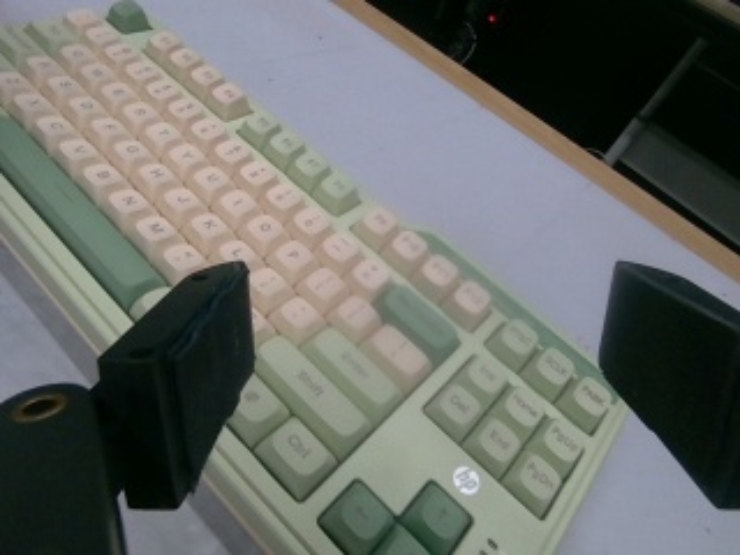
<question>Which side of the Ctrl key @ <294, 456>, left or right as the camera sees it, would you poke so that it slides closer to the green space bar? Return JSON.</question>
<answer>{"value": "right"}</answer>
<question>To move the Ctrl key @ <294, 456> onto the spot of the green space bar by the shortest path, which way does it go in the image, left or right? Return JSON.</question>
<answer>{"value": "left"}</answer>
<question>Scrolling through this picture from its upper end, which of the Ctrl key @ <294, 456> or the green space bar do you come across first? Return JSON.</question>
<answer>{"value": "the green space bar"}</answer>
